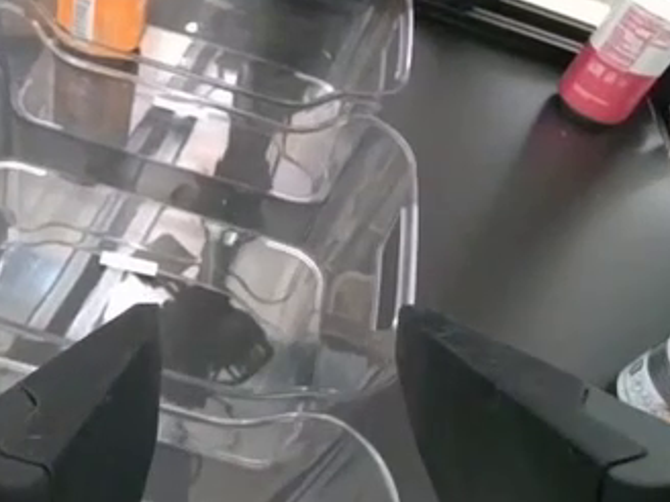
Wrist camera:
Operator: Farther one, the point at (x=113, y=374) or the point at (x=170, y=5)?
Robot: point at (x=170, y=5)
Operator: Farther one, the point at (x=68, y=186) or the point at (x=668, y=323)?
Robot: point at (x=668, y=323)
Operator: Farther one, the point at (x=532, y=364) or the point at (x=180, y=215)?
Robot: point at (x=180, y=215)
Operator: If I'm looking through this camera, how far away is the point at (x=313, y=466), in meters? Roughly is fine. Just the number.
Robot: 0.27
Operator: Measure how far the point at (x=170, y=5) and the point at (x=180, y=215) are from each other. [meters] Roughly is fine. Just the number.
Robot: 0.24
